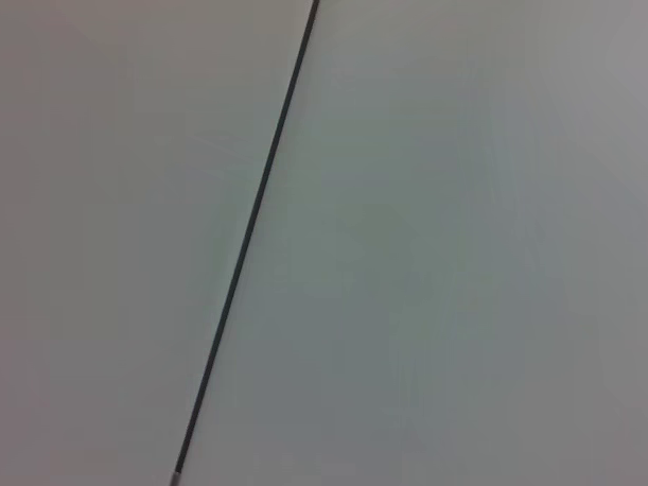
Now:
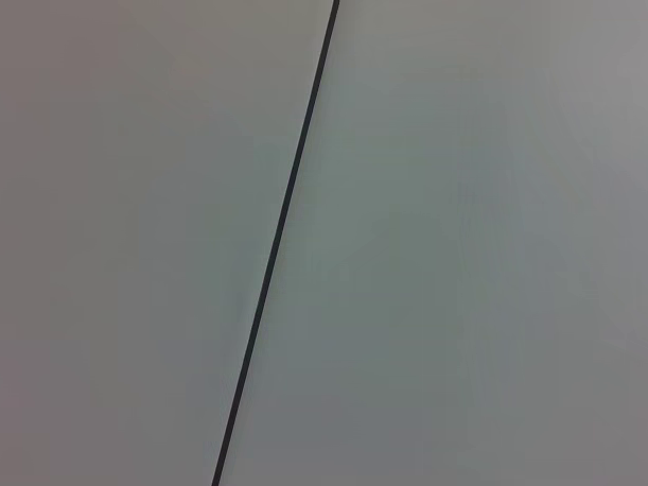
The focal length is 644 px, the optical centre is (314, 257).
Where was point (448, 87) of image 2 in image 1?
[437, 47]
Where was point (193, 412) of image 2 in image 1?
[160, 365]
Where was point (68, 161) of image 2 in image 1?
[37, 98]
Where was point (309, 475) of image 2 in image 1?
[275, 433]
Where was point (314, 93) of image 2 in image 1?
[299, 44]
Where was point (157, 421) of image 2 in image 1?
[122, 373]
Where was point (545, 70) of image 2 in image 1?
[536, 36]
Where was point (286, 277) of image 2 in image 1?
[262, 233]
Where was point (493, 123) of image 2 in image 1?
[481, 87]
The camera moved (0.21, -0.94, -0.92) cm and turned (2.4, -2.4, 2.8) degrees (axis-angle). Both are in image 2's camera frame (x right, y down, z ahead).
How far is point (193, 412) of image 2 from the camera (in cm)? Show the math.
In image 1: (160, 365)
Lens distortion: small
Corrected for the turn = (160, 365) rotated by (-2.4, 2.4, -2.8) degrees = (193, 399)
Disparity in y = 399 − 412 = -13 px
Pixels from centre = 399 − 257 = 142 px
Depth = (focal length × move down − pixels from centre × move ahead) / disparity = (644 × (-0.94) − 142 × (-0.92)) / (-13) = (-605.36 − (-130.64)) / (-13) = -474.72 / (-13) = 36.5 cm
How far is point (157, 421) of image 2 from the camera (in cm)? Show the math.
In image 1: (122, 373)
Lens distortion: small
Corrected for the turn = (122, 373) rotated by (-2.4, 2.4, -2.8) degrees = (156, 408)
Disparity in y = 408 − 421 = -13 px
Pixels from centre = 408 − 257 = 151 px
Depth = (focal length × move down − pixels from centre × move ahead) / disparity = (644 × (-0.94) − 151 × (-0.92)) / (-13) = (-605.36 − (-138.92)) / (-13) = -466.44 / (-13) = 35.9 cm
